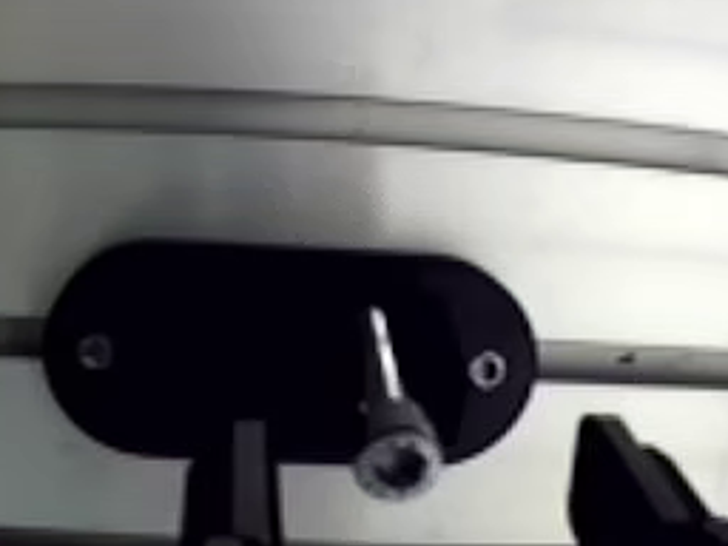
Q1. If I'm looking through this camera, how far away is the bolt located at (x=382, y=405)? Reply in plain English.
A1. Roughly 0.193 metres from the viewpoint.

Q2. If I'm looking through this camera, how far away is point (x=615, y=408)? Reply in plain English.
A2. Roughly 0.248 metres from the viewpoint.

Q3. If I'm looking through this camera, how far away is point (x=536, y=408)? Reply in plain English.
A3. Roughly 0.246 metres from the viewpoint.

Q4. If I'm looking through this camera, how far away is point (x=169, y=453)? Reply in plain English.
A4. Roughly 0.219 metres from the viewpoint.

